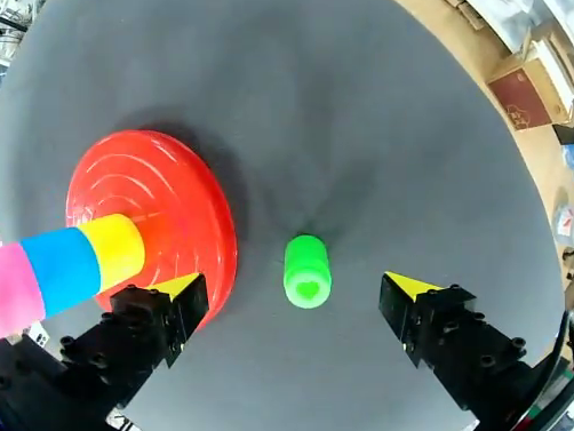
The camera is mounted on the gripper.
How far does the camera sit from the spot at (101, 248) (cm)? Answer in a sentence.
=> That's 11.8 centimetres.
distance camera the spot at (134, 73)
In cm, please. Tell me briefly.
=> Looks like 15.3 centimetres.
does the spot at (264, 89) exceed 19 centimetres in distance from the camera
Write 1 for yes and 0 for no.
=> 0
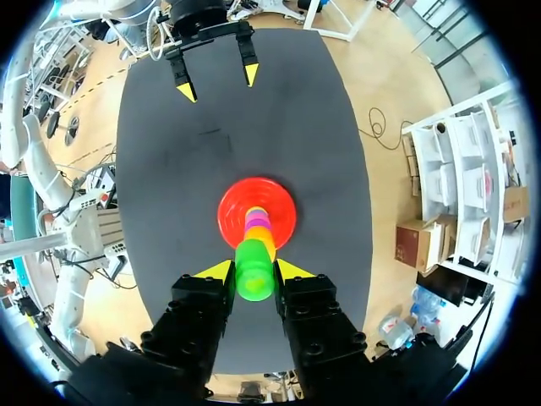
How far does the camera sit from the spot at (148, 259) (cm)? Answer in a sentence.
=> That's 40.0 centimetres.
distance camera the spot at (325, 149)
In cm, please. Tell me briefly.
=> Looks like 39.2 centimetres.
does the spot at (332, 308) exceed 10 centimetres in distance from the camera
Write 1 for yes and 0 for no.
=> 0
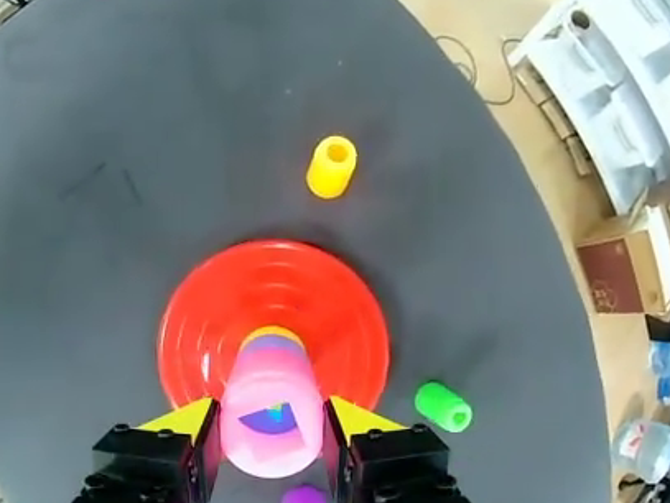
How far does the camera sit from the spot at (144, 152) (cm)? Answer in a sentence.
=> That's 25.2 centimetres.
distance camera the spot at (117, 148)
In cm, please. Tell me briefly.
=> Looks like 24.9 centimetres.
does the spot at (438, 163) exceed 59 centimetres in distance from the camera
Write 1 for yes and 0 for no.
=> 0
